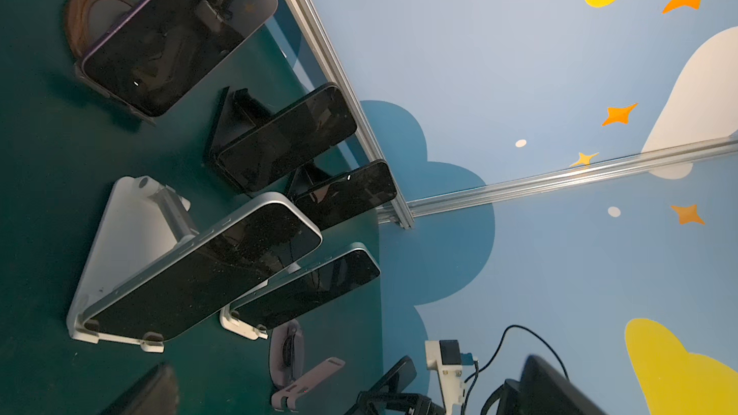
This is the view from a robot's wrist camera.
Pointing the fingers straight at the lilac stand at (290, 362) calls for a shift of 0.072 metres left and 0.303 metres down.
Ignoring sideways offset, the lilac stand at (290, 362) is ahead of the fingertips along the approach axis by 0.210 metres.
